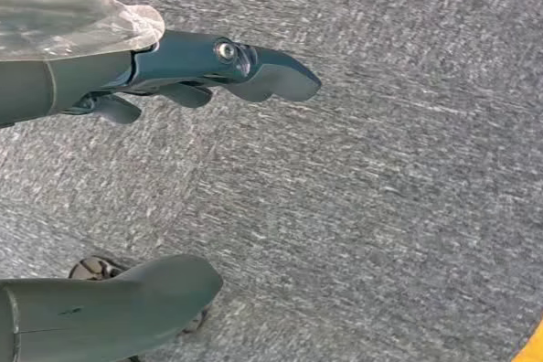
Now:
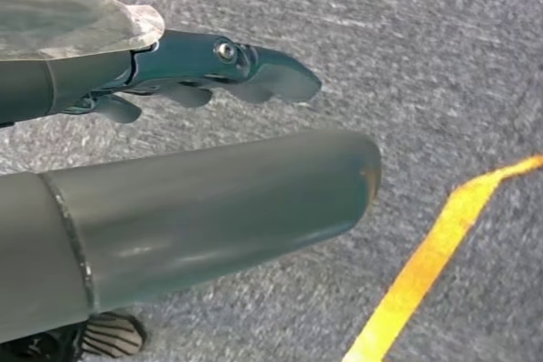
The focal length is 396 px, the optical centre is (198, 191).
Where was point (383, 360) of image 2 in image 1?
out of view
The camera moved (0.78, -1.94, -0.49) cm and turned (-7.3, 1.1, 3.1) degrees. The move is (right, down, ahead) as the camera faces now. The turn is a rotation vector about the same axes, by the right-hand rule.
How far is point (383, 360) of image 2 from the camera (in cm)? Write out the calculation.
Same point in image 1: out of view, so can't triangulate
Depth by eye ≈ 67.4 cm
